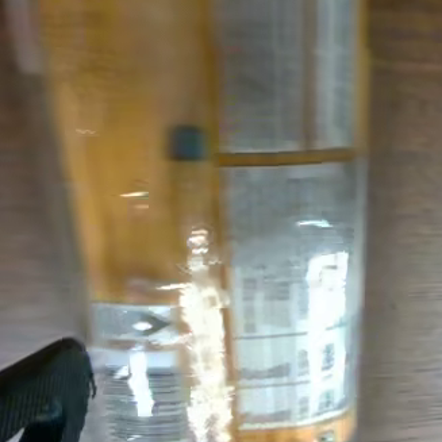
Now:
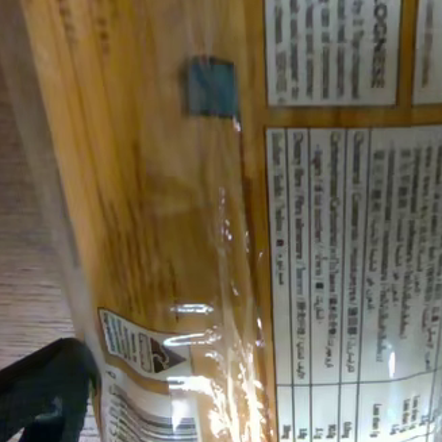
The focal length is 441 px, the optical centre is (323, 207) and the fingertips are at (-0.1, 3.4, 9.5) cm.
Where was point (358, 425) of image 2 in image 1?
[292, 366]
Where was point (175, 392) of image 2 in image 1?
[160, 349]
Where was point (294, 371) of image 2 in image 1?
[246, 327]
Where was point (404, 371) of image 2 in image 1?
[322, 325]
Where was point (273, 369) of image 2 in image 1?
[231, 326]
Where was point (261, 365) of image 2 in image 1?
[223, 323]
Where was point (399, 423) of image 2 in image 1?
[320, 365]
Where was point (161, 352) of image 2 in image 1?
[149, 320]
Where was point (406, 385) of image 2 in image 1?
[324, 336]
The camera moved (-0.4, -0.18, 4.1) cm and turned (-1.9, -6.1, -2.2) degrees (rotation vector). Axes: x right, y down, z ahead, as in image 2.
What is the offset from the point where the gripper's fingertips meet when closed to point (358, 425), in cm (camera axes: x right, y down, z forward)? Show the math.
Same point in image 1: (292, 366)
Lens distortion: small
Without the rotation = (292, 366) rotated by (1.9, 6.1, 2.2) degrees = (333, 349)
Parallax in y = 349 − 425 = -76 px
Pixels from centre = 349 − 207 = 142 px
Depth = (focal length × move down − pixels from centre × move ahead) ÷ parallax = (441 × (-0.18) − 142 × 4.1) ÷ (-76) = (-79.38 − 582.2) ÷ (-76) = -661.58 ÷ (-76) = 8.7 cm
Right of the camera = (x − centre x) × depth ÷ focal length = (358 − 323) × 8.7 ÷ 441 = 0.7 cm
Down from the camera = (y − centre y) × depth ÷ focal length = (425 − 207) × 8.7 ÷ 441 = 4.3 cm
Offset = (right, down, depth) − fingertips = (0.7, 4.3, 8.7) − (-0.1, 3.4, 9.5) = (0.8, 0.9, -0.8) cm
Would the fingertips close on that exact spot? yes
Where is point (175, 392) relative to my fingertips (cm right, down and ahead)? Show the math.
Same point in image 1: (160, 349)
Lens distortion: small
Without the rotation = (160, 349) rotated by (1.9, 6.1, 2.2) degrees = (208, 323)
Parallax in y = 323 − 392 = -69 px
Pixels from centre = 323 − 207 = 116 px
Depth = (focal length × move down − pixels from centre × move ahead) ÷ parallax = (441 × (-0.18) − 116 × 4.1) ÷ (-69) = (-79.38 − 475.6) ÷ (-69) = -554.98 ÷ (-69) = 8.0 cm
Right of the camera = (x − centre x) × depth ÷ focal length = (175 − 323) × 8.0 ÷ 441 = -2.7 cm
Down from the camera = (y − centre y) × depth ÷ focal length = (392 − 207) × 8.0 ÷ 441 = 3.4 cm
Offset = (right, down, depth) − fingertips = (-2.7, 3.4, 8.0) − (-0.1, 3.4, 9.5) = (-2.6, 0.0, -1.5) cm
Would the fingertips close on that exact spot? maybe
